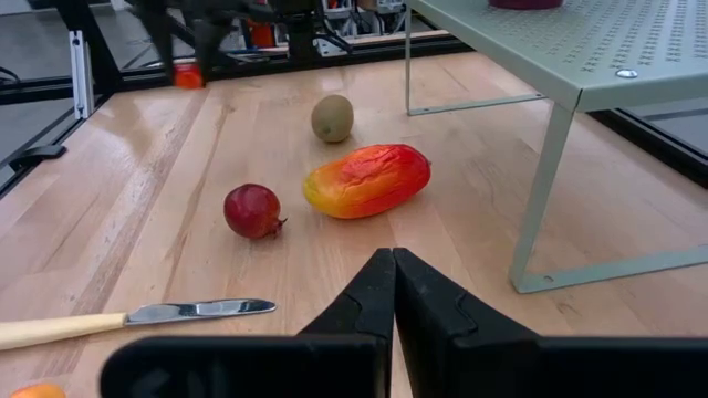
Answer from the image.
To bring the tool in line with the red fruit at (251, 205), nudge it left.
Seen from the gripper's frame, the fingertips reach the knife by moving 248 mm to the left, 122 mm down and 105 mm forward.
The gripper's remaining advance to be level with the red fruit at (251, 205) is 188 mm.
